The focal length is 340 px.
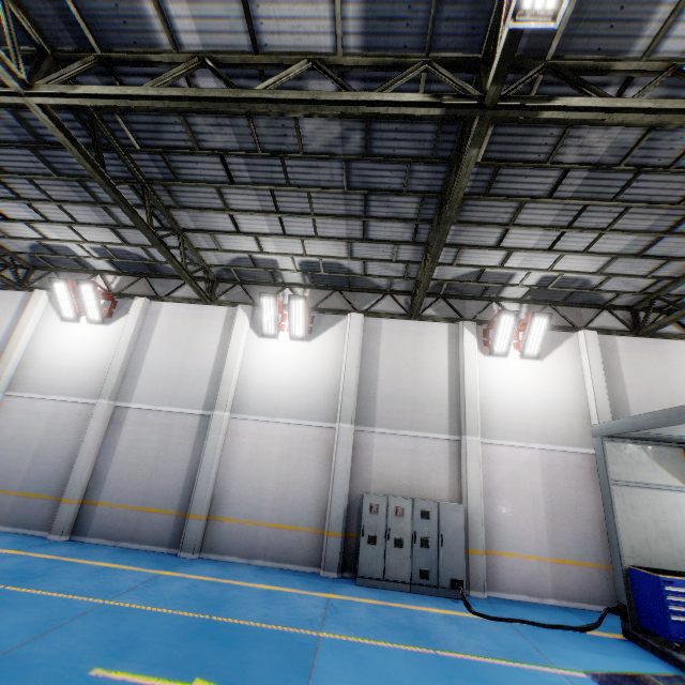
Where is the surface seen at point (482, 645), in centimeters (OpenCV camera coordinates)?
(255, 554, 626)

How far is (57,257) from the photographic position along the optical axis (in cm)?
1302

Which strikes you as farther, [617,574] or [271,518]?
[271,518]

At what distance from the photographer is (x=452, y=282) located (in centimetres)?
1167

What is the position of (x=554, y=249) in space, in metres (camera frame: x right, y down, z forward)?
(6.02, -2.62, 9.71)

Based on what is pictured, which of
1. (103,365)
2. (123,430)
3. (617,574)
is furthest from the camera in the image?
(103,365)

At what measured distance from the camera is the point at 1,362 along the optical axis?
12070mm

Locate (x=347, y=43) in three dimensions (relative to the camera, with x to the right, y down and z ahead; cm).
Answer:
(8, -488, 558)

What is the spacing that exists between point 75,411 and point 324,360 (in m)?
8.57

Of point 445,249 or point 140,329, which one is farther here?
point 140,329

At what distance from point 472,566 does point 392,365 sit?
6.08m

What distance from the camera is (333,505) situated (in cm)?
995

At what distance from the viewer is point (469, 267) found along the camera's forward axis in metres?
10.8

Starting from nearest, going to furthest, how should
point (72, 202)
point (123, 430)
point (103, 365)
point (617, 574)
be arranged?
point (617, 574) → point (72, 202) → point (123, 430) → point (103, 365)

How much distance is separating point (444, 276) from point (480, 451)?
5674 millimetres

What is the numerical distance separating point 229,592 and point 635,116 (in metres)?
11.4

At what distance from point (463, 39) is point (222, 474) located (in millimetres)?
11734

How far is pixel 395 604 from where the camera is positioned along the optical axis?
25.8 feet

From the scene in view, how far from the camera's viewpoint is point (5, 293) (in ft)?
43.9

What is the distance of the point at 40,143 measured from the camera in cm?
805

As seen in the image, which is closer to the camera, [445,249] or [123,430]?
[445,249]

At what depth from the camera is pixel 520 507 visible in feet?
32.6

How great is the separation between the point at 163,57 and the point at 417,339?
379 inches
